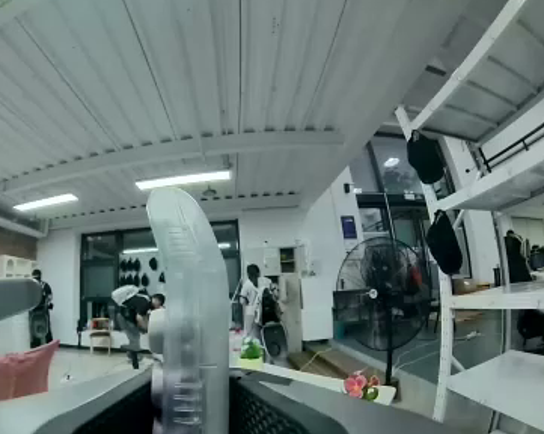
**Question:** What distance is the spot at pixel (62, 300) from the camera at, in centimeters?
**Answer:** Roughly 298.0 centimeters from the viewpoint.

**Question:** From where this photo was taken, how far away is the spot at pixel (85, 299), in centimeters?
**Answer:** Close to 325.8 centimeters.

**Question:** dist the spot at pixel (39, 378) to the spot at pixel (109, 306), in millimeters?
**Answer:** Roughly 3384 millimeters.

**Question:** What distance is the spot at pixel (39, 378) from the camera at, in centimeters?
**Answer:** 61.1 centimeters or so.

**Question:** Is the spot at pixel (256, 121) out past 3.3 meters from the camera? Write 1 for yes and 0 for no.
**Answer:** 0

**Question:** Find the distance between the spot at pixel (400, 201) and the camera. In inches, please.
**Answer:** Roughly 215.6 inches.

